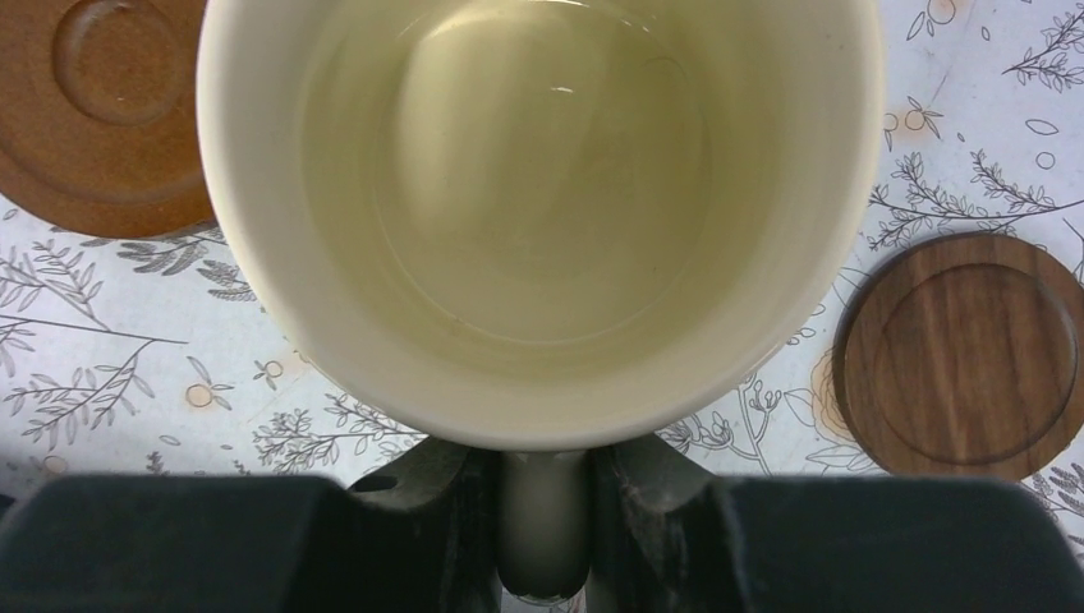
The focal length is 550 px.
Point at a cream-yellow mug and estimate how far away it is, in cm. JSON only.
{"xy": [543, 217], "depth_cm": 13.5}
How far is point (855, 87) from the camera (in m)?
0.078
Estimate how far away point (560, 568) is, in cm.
10.2
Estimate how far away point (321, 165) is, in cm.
9.1
